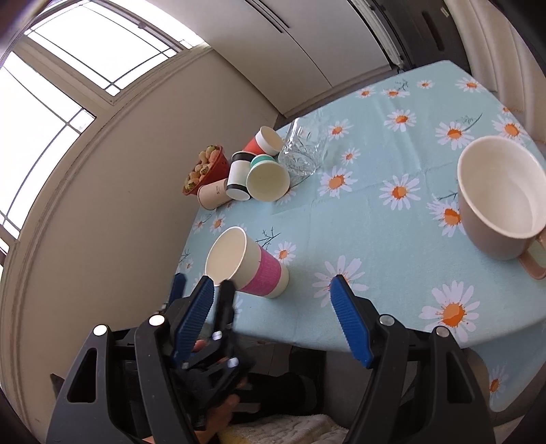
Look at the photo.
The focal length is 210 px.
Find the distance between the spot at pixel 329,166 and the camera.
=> 33.0 centimetres
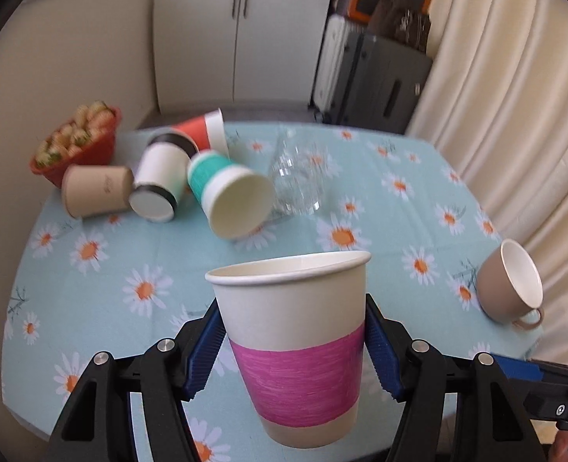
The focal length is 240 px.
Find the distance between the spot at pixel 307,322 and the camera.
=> 7.4 centimetres
